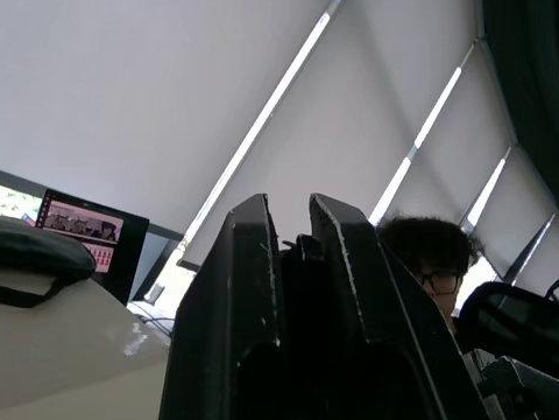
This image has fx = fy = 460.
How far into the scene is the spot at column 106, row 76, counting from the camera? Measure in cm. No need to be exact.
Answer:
Around 102 centimeters
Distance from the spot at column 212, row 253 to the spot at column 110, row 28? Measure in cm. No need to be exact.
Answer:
Around 106 centimeters
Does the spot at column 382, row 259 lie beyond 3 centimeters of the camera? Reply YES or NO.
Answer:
YES
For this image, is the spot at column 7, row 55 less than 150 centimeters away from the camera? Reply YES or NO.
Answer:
YES
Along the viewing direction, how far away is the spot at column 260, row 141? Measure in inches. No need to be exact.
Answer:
Around 61 inches
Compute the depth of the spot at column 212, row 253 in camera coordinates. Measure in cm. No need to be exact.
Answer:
Around 7 centimeters
